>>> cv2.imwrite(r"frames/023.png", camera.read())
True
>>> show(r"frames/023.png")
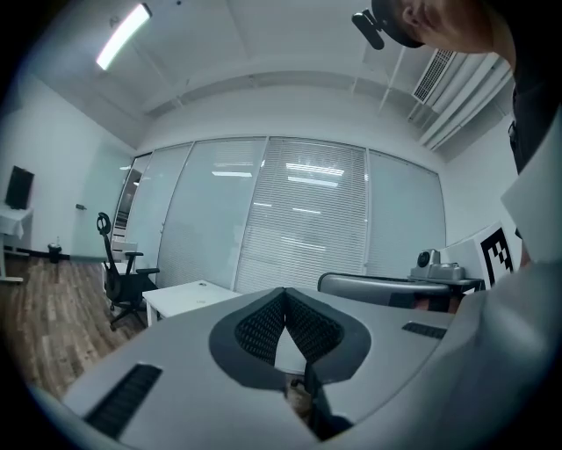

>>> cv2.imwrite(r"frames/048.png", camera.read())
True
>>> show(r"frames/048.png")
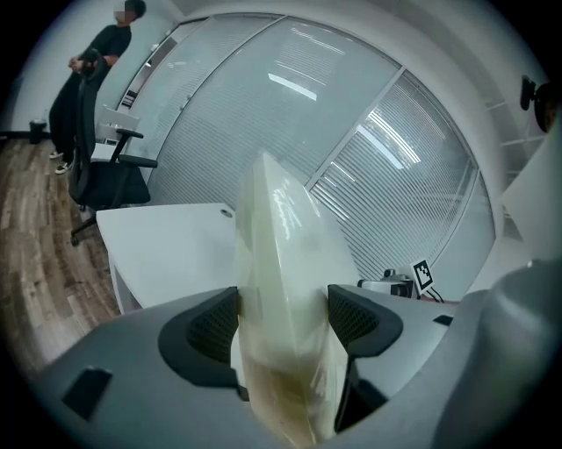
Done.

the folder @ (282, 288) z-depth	7 cm
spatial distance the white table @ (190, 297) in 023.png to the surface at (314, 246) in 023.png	102 cm
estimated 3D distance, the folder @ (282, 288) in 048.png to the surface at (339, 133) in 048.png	80 cm
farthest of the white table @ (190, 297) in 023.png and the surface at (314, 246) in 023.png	the surface at (314, 246) in 023.png
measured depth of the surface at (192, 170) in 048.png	74 cm
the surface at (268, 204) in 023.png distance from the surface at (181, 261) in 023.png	112 cm
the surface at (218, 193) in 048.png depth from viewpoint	74 cm
